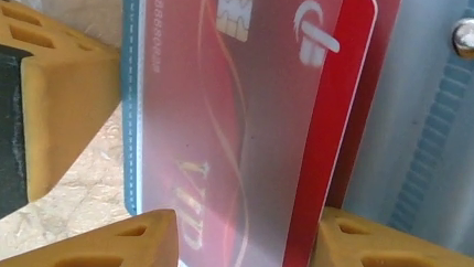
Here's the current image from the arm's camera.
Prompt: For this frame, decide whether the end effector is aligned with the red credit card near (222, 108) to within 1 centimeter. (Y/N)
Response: N

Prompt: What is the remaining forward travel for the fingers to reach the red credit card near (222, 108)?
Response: Around 0.9 centimeters forward.

